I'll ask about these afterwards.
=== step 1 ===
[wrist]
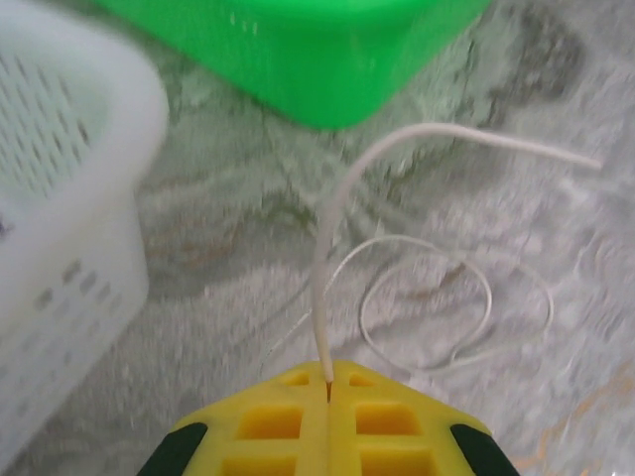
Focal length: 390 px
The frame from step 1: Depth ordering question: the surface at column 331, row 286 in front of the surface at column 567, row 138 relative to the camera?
Yes

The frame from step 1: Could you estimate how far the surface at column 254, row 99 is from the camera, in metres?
0.245

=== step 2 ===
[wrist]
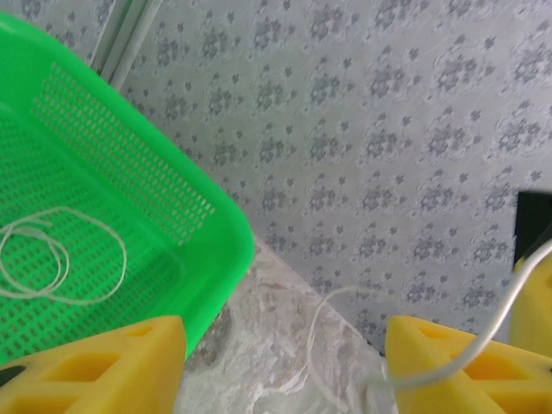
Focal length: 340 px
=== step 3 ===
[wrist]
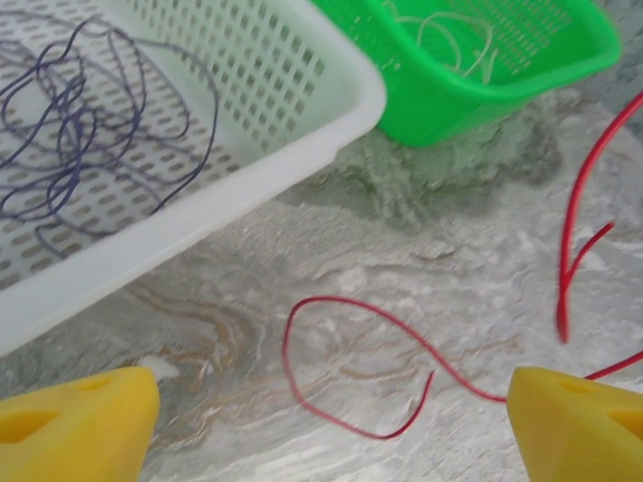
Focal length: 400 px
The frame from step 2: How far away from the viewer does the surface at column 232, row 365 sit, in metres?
0.372

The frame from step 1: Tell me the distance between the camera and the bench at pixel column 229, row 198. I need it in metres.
0.208

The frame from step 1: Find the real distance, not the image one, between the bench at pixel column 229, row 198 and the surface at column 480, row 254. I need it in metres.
0.131

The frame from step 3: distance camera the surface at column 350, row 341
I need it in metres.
0.248

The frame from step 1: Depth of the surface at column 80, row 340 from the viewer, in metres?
0.133

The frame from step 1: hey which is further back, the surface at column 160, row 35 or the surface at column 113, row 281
surface at column 160, row 35

